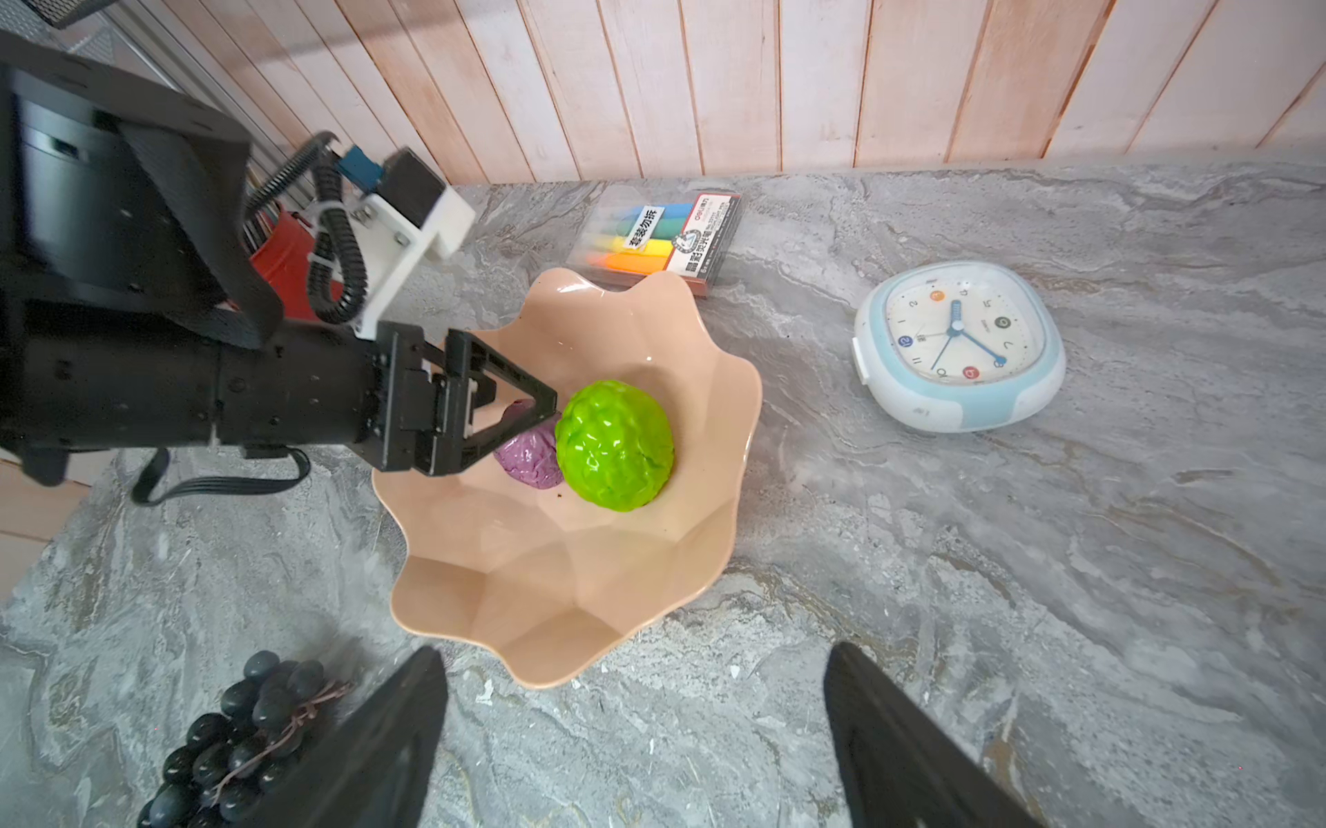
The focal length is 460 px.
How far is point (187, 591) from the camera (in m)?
0.407
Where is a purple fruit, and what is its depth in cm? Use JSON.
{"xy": [527, 455], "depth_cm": 30.1}
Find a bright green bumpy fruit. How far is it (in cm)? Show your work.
Pixel: (615, 432)
Opposite edges: (561, 419), (670, 472)
Size in the image = √((670 - 561)² + (472 - 419)²) = 121 px
Real size ≈ 7.2 cm
Depth = focal length · real size / size in the image = 460 · 7.2 / 121 = 27.4 cm
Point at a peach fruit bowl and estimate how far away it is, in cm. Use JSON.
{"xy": [536, 573], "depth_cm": 29.6}
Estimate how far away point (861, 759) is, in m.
0.081
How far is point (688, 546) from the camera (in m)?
0.258
